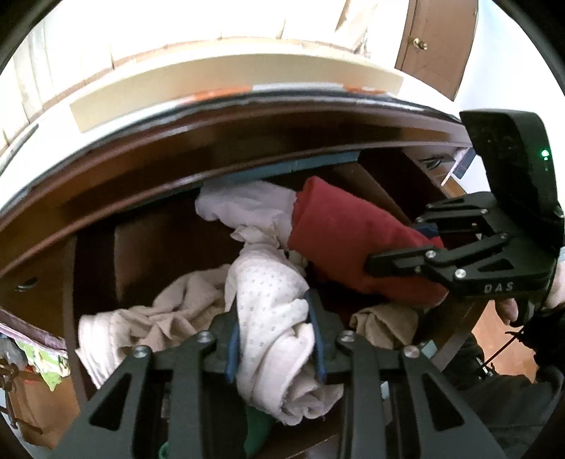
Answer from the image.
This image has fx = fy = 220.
- Could you estimate how far the drawer seen at (92, 254) is from the camera? Give it in inches.
- Roughly 6.1 inches
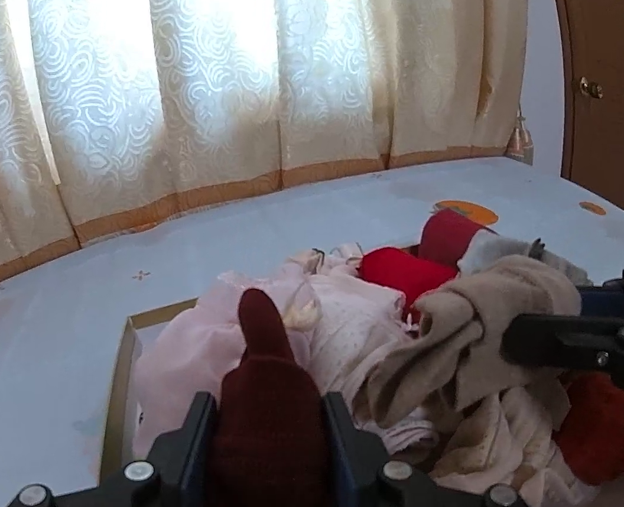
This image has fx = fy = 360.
- Could you estimate how far the beige garment seen at (484, 332) is from the camera? Give it in inches.
- Roughly 4.3 inches
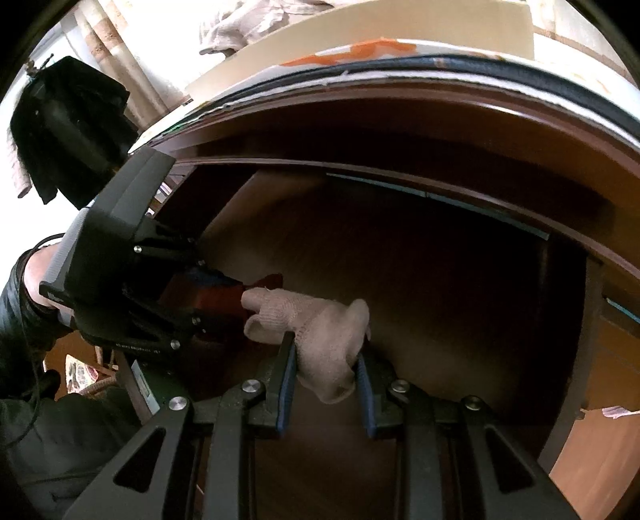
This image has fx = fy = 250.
- Could you estimate how far the red underwear seen at (218, 298) is from the camera? Give it in inches.
- Roughly 6.6 inches
